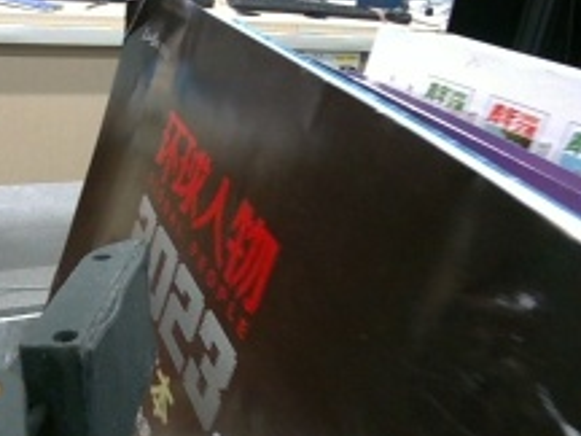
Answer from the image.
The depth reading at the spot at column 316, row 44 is 154.3 cm.
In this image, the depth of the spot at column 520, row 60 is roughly 21.9 cm.
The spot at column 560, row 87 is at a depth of 20.4 cm.
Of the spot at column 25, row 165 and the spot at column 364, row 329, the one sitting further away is the spot at column 25, row 165.
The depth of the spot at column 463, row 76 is 23.4 cm.
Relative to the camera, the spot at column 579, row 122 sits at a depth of 19.7 cm.
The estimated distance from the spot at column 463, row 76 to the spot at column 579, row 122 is 5.2 cm.
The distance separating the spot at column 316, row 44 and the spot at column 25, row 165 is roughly 79.8 cm.
